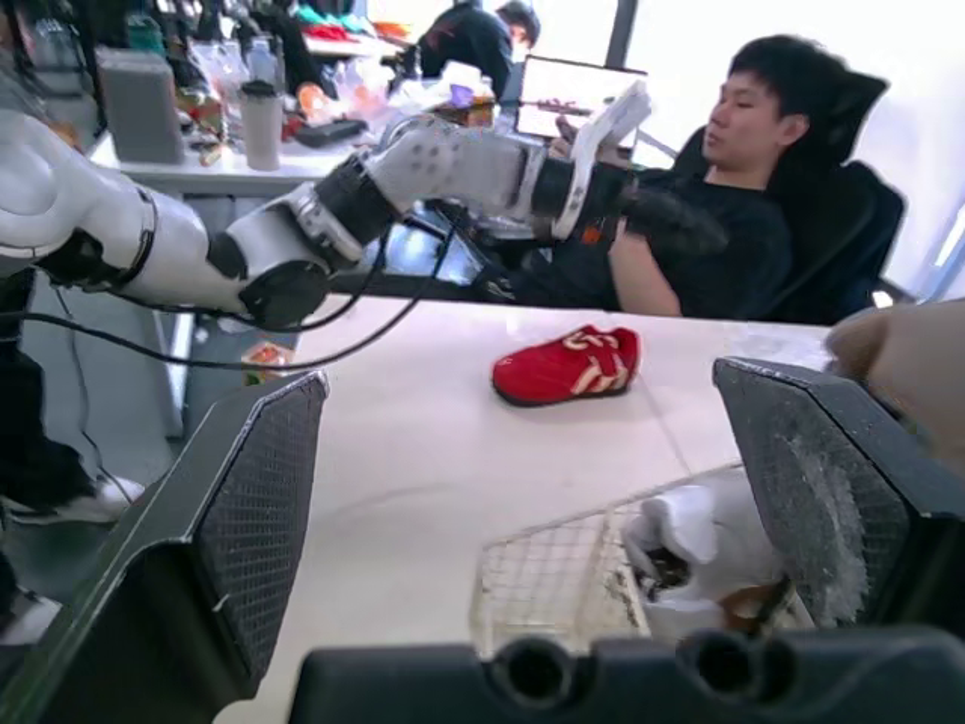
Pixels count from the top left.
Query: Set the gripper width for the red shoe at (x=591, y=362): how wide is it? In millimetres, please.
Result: ~64 millimetres
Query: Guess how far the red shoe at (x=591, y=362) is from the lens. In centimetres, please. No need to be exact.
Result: ~60 centimetres
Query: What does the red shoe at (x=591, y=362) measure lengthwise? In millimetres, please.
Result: ~156 millimetres
